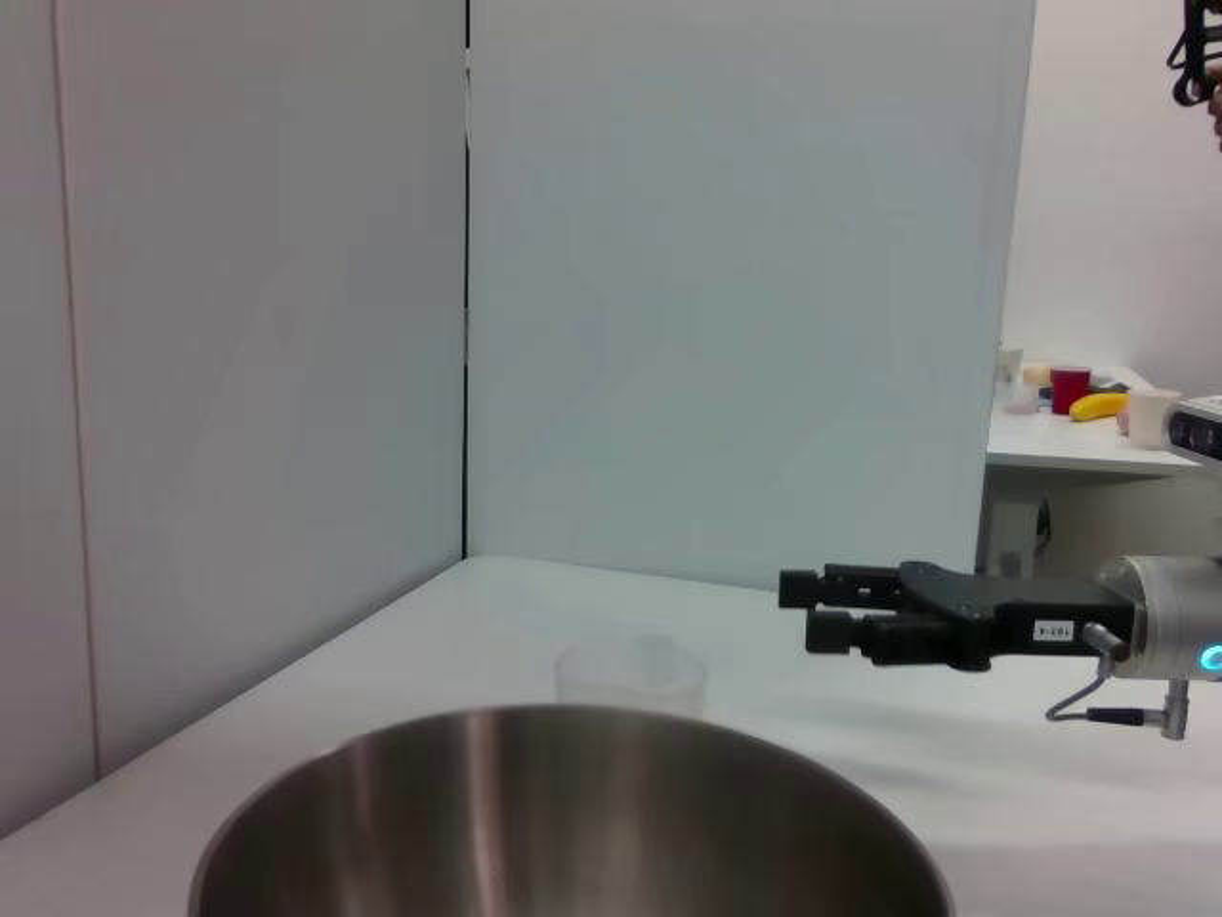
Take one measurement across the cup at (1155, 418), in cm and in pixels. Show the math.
Real span ≈ 8.7 cm
Edges: (1155, 390), (1155, 447)
Apparent span = 447 − 390 = 57 px
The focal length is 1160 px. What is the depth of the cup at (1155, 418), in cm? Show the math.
Distance = focal length × real span / apparent span = 1160 × 8.7 / 57 = 177.1 cm
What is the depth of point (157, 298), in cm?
58.5
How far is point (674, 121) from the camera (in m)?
0.82
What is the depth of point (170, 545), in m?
0.62
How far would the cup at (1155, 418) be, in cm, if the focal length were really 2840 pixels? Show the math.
Distance = focal length × real span / apparent span = 2840 × 8.7 / 57 = 433.5 cm
